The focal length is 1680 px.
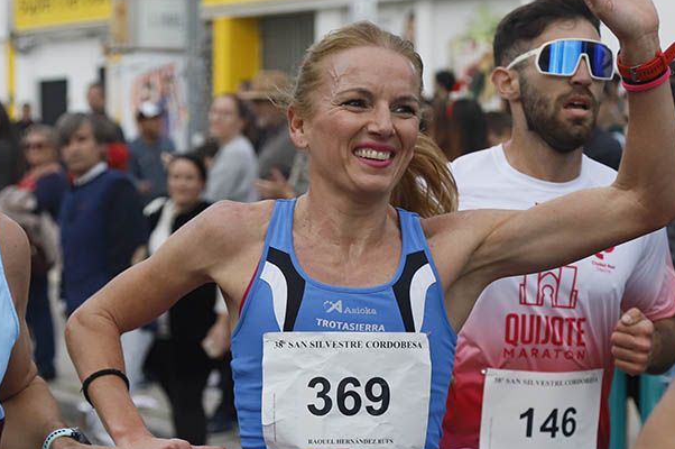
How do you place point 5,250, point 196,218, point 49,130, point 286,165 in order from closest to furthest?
point 5,250, point 196,218, point 286,165, point 49,130

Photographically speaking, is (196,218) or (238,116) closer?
(196,218)

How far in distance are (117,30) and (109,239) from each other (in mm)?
7897

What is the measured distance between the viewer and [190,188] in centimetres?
908

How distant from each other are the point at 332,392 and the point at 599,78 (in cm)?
135

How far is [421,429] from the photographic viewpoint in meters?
3.60

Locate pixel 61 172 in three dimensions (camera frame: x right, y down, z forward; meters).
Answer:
(-1.81, -0.34, 10.95)

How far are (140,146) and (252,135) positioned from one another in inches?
116

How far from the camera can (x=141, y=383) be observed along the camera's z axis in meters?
11.9

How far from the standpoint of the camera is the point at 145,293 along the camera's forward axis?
378cm

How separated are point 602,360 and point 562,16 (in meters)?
0.91

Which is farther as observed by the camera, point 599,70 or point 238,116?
point 238,116

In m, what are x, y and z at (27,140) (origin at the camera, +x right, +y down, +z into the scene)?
(-2.03, -0.55, 10.95)

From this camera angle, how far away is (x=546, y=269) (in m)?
3.72

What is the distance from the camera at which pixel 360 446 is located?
353 centimetres

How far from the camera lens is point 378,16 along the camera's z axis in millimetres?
19941

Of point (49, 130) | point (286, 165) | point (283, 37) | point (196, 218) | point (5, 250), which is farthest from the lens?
point (283, 37)

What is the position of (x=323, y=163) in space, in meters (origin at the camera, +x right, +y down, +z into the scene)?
(-0.03, -0.14, 3.77)

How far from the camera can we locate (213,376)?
12.4 m

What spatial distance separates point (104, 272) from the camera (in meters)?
8.91

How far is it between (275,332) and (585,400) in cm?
111

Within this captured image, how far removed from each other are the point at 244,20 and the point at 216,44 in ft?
1.72
